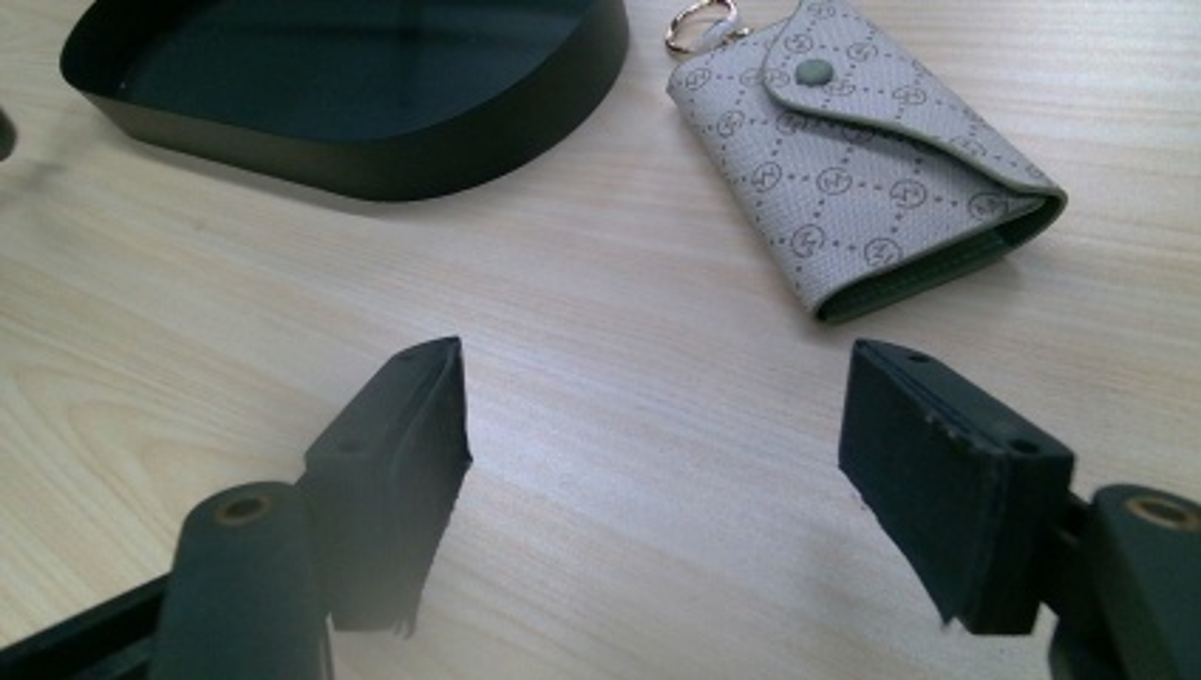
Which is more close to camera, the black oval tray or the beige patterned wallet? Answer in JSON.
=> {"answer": "beige patterned wallet"}
